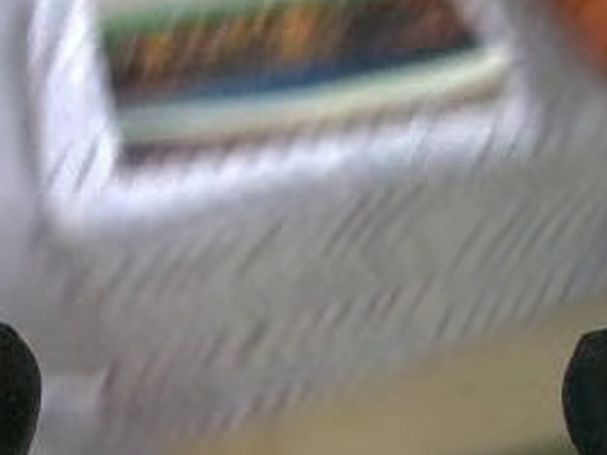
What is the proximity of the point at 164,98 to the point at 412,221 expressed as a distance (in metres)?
0.144

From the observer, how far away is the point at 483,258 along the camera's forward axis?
530 mm

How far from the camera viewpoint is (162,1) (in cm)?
51.6

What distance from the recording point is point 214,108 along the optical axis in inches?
18.35

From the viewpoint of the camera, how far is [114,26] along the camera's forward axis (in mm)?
504

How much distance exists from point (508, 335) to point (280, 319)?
169 millimetres

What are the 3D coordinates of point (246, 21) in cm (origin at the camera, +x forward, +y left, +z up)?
(50.4, 3.1, 11.0)

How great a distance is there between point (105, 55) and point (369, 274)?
0.184 meters

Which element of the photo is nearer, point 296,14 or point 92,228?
point 92,228

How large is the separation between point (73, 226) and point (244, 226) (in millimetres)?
83

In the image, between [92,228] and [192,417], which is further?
[192,417]

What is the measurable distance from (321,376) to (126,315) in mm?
141

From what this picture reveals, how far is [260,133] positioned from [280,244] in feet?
0.190

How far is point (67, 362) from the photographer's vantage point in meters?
0.477

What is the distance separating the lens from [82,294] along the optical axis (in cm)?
45.3

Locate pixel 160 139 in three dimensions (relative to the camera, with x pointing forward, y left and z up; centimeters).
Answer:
(45.5, 7.1, 4.3)

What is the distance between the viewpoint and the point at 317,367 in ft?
1.802

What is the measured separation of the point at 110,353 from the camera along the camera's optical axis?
482mm

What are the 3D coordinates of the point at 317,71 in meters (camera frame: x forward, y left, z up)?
(0.481, -0.006, 0.079)

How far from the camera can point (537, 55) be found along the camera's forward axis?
49.1cm

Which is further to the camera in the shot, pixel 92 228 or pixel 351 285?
pixel 351 285
